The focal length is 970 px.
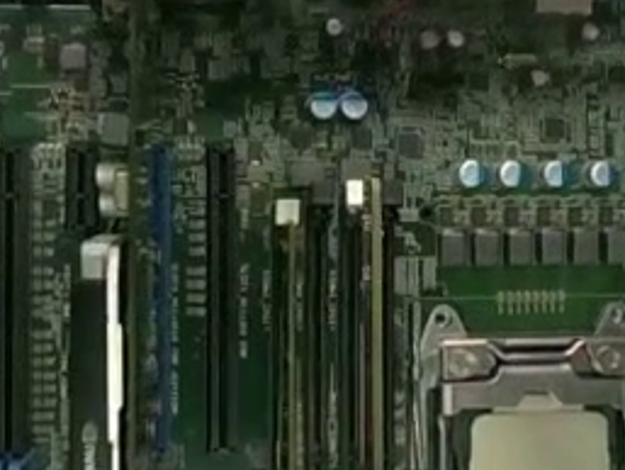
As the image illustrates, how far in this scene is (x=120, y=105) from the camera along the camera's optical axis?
0.943 ft

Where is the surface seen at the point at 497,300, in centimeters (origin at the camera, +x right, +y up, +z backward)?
(5.7, -2.0, -30.1)

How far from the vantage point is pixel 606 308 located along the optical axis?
0.304 m

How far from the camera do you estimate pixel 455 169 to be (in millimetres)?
293

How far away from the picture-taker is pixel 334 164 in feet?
0.963

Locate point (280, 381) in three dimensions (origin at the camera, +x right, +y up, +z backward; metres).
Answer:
(-0.009, -0.043, -0.295)

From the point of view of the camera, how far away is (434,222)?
298mm

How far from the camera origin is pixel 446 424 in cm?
29.7

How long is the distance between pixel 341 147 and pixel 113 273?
97 mm

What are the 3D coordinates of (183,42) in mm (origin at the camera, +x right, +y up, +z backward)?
(-39, 58, -288)

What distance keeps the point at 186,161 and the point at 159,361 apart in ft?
0.194

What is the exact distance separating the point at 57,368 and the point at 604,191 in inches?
6.90

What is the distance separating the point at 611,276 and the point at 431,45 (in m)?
0.093

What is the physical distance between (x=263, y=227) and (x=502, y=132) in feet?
0.260

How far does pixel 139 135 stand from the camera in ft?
0.729

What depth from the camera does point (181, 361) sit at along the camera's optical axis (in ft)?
0.960

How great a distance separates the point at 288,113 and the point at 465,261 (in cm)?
7.0

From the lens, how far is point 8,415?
0.940ft
